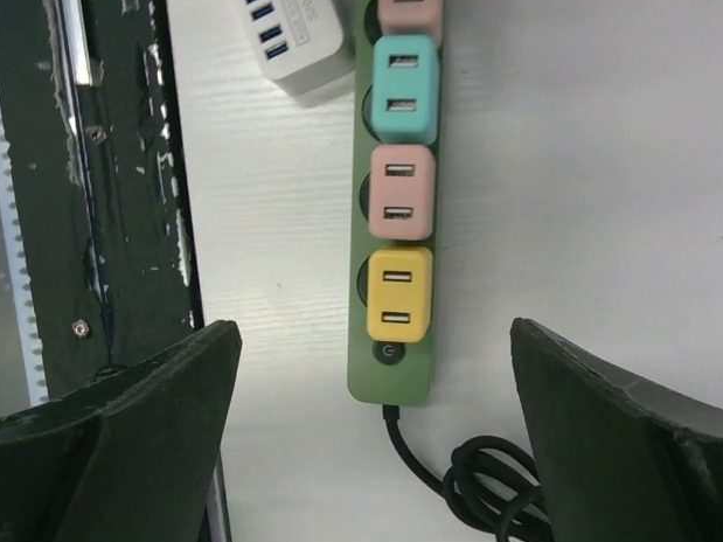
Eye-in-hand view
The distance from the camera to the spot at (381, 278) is 219 mm.
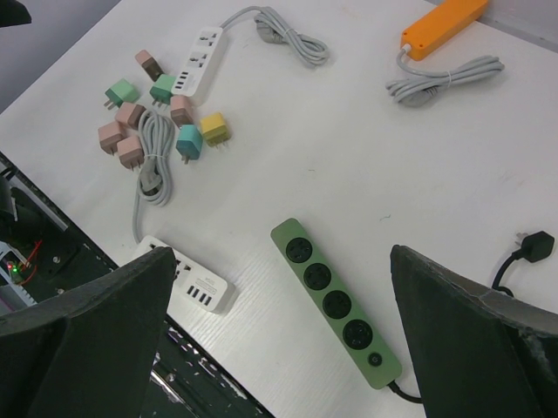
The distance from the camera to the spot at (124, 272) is 113 mm.
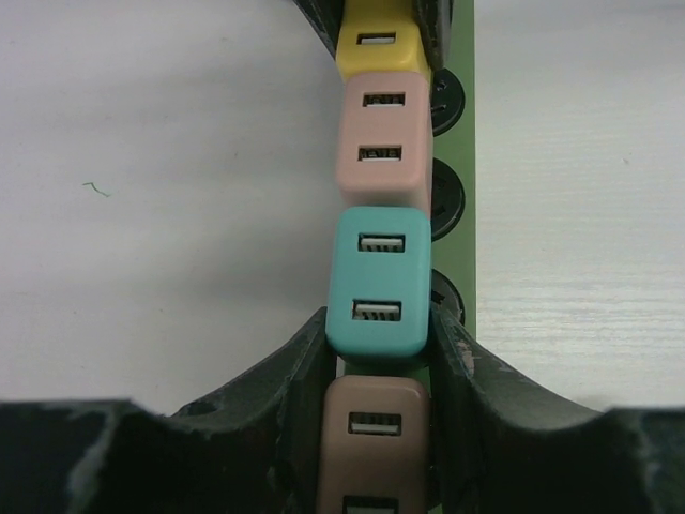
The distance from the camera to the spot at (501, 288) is 188 mm.
